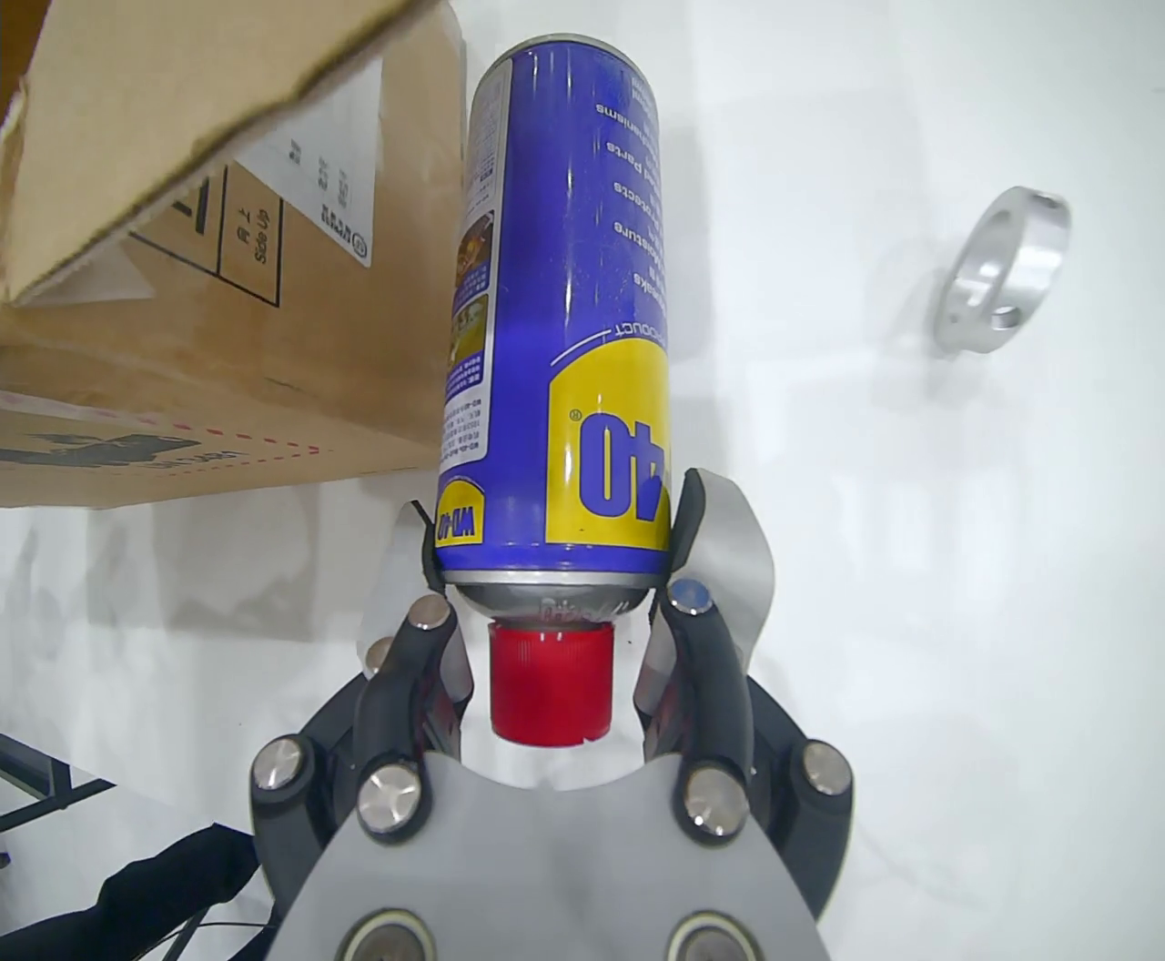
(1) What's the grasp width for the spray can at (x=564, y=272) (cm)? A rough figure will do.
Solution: Around 5 cm
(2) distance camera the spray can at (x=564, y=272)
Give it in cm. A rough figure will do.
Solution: Around 10 cm
